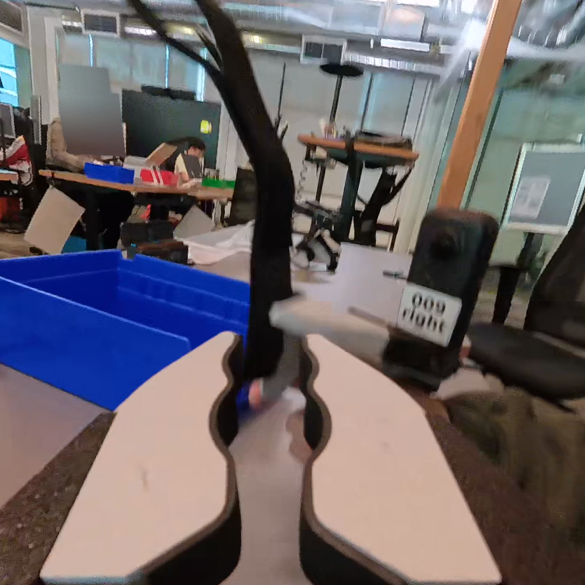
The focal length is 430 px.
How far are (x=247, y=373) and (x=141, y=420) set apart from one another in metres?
0.11

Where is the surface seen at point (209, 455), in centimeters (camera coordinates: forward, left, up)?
(7.7, 1.6, -3.2)

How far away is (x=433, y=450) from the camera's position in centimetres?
8.1

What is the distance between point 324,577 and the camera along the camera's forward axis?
6.5 cm

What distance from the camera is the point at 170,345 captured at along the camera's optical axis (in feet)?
1.08

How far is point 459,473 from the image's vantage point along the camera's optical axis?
7.5 centimetres

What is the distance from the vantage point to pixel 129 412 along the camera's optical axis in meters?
0.09

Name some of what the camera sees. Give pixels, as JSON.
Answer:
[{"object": "blue bin", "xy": [92, 305]}]

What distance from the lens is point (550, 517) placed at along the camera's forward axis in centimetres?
29.0

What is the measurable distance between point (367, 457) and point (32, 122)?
3983mm

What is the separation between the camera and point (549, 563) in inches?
2.34

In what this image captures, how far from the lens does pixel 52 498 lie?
0.07m

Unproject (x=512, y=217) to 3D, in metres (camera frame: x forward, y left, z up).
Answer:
(1.945, -0.906, 0.269)
